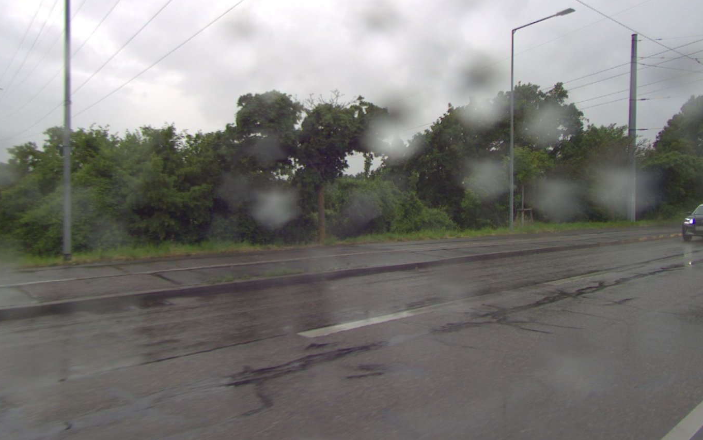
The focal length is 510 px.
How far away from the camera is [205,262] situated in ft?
33.9

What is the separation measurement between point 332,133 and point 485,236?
7.12 m

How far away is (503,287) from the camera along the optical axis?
9228 millimetres

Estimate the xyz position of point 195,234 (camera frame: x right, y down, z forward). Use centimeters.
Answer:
(-450, 41, 1448)

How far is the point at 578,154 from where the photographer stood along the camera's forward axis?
34715 mm

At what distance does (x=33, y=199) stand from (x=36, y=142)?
2.99m

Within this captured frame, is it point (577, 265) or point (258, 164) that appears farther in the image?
point (258, 164)

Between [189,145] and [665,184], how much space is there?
113ft

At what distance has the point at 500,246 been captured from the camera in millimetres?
15644

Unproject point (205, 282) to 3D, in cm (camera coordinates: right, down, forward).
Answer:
(-245, 100, 846)

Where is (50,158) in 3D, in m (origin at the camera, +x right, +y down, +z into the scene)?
(-9.29, -1.80, 15.05)

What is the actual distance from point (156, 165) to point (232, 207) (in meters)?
2.46

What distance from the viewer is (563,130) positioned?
32.8 m

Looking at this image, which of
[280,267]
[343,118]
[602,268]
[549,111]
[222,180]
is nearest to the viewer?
[280,267]

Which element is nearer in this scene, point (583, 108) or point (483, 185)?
point (483, 185)

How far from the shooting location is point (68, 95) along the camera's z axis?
9.74 meters

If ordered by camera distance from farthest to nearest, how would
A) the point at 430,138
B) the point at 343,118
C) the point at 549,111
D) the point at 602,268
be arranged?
the point at 549,111 → the point at 430,138 → the point at 343,118 → the point at 602,268

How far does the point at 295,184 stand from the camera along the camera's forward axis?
1734 centimetres

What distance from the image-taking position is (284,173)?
18500mm

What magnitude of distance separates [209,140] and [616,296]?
415 inches

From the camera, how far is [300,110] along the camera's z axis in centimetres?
1391

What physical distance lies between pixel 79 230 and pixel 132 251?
2687 millimetres

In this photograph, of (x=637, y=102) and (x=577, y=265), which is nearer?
(x=577, y=265)
